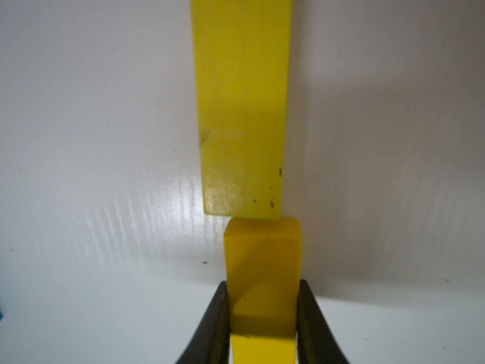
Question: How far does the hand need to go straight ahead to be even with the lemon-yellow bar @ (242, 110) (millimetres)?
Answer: 8

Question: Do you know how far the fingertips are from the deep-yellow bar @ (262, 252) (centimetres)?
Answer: 3

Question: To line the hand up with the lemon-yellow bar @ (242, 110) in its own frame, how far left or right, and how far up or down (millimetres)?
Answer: left: 7, up: 76

